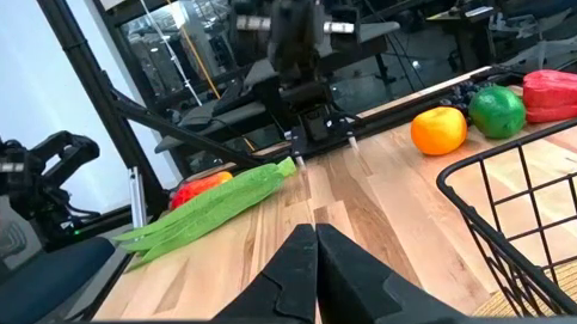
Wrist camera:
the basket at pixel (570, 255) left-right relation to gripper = right
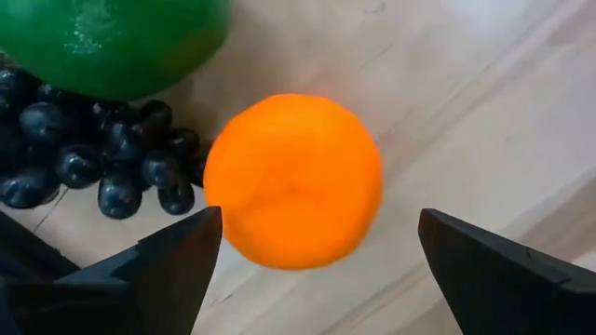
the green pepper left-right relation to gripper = left
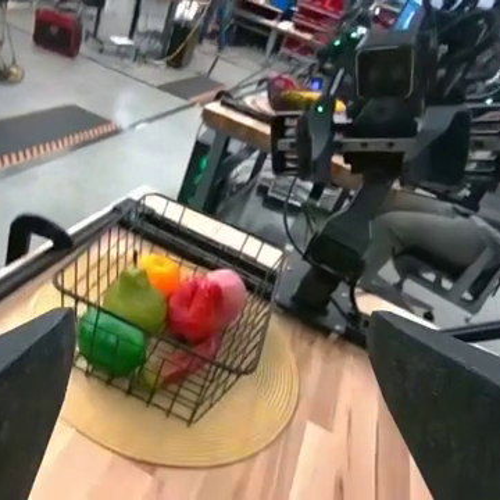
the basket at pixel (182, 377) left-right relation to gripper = left
